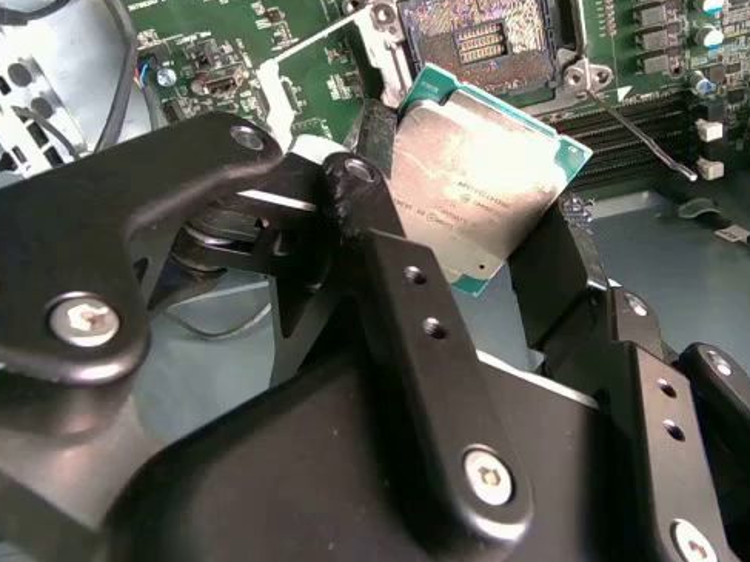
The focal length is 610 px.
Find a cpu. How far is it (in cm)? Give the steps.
Location: (473, 177)
Edge pixels: (398, 124), (533, 225)
Size in the image = sqrt((533 - 398)^2 + (225 - 124)^2) = 169 px
Actual size ≈ 4.1 cm
Depth = focal length * actual size / size in the image = 610 * 4.1 / 169 = 14.8 cm
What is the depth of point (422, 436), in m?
0.065
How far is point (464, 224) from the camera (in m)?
0.149
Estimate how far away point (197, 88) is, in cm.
25.4
